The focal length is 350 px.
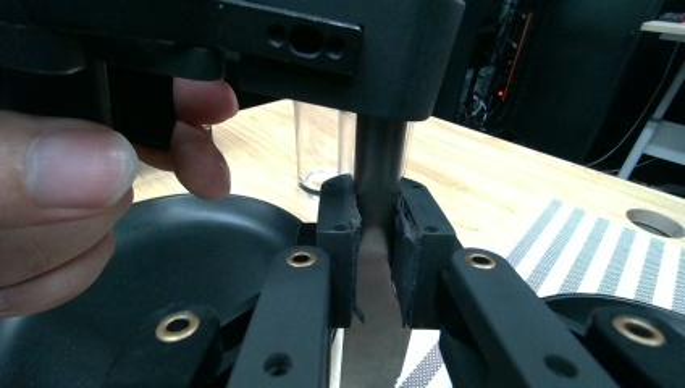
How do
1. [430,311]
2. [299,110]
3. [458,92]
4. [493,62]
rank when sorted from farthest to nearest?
[493,62] → [458,92] → [299,110] → [430,311]

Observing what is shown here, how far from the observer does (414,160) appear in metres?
0.454

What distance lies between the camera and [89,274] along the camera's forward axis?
0.349 ft

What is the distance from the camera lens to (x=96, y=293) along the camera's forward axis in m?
0.231

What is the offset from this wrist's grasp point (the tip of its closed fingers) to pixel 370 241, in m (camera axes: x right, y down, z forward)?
(-0.001, 0.006, -0.020)

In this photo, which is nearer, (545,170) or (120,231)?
(120,231)

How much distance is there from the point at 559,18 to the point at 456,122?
25.09 inches

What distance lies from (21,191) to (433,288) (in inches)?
3.22

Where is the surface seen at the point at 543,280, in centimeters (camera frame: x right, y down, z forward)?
(16.5, 7.1, 28.5)

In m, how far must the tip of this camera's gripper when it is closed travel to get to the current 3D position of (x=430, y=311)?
0.039

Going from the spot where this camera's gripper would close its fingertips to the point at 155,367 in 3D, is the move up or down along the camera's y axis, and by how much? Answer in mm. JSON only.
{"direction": "down", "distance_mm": 17}

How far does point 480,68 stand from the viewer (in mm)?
1743

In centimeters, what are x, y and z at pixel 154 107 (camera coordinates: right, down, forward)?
(-5.0, -2.3, 9.4)

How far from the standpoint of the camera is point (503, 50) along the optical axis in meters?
1.799

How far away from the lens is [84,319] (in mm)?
215

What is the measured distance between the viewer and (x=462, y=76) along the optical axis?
58.12 inches

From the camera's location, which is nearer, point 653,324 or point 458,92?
point 653,324

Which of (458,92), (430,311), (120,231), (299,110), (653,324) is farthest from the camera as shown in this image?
(458,92)

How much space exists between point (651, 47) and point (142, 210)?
2.006m

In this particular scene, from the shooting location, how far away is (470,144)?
1.664ft

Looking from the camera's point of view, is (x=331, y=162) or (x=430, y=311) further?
(x=331, y=162)

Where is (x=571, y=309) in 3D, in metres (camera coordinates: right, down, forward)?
(0.153, 0.077, 0.232)

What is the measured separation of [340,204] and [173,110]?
0.052m

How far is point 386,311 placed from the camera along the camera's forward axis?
0.098 meters

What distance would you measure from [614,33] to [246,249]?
1.607 metres

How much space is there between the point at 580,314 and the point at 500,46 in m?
1.886

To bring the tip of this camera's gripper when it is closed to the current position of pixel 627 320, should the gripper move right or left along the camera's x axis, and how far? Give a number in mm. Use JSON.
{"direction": "right", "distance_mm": 36}
